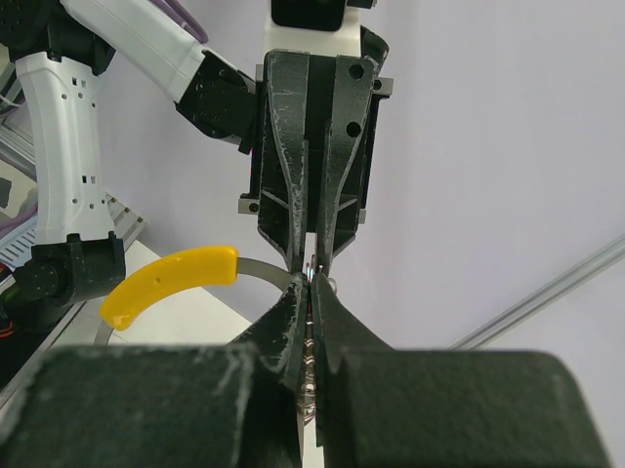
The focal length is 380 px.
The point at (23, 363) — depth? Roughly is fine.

The camera is 42 centimetres from the point at (23, 363).

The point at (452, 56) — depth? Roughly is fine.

The camera is 61 centimetres from the point at (452, 56).

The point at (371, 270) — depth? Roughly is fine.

The camera is 81 centimetres from the point at (371, 270).

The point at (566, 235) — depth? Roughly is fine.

The camera is 78 centimetres from the point at (566, 235).

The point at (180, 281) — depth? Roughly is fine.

The camera is 17 centimetres from the point at (180, 281).

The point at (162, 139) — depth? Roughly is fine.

The camera is 67 centimetres from the point at (162, 139).

